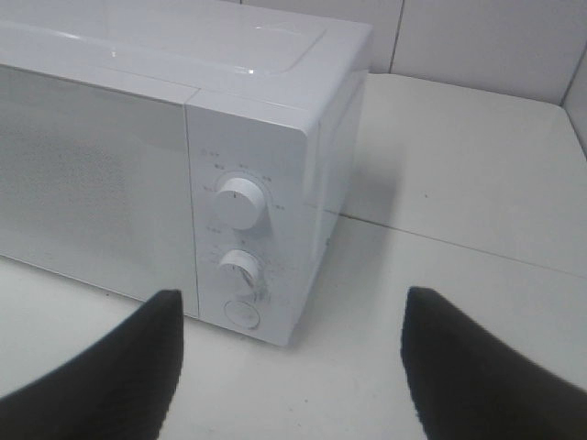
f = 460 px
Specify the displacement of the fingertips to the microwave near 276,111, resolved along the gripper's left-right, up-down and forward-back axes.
Left: 0.007m, up: 0.016m and forward: 0.231m.
